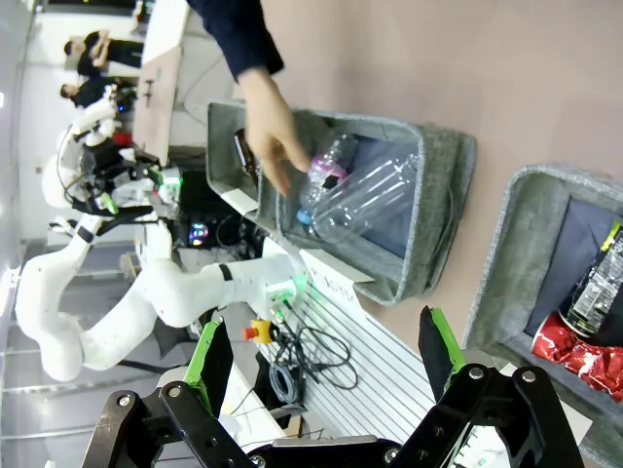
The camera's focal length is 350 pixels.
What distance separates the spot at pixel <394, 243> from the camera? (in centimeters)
46.3 centimeters
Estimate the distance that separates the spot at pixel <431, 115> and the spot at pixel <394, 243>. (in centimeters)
17.3 centimeters
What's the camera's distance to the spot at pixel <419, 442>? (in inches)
3.0 inches
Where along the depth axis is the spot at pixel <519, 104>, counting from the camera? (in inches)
11.4 inches
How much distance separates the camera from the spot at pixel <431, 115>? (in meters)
0.389 meters
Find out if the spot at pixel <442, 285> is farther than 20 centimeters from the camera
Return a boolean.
True
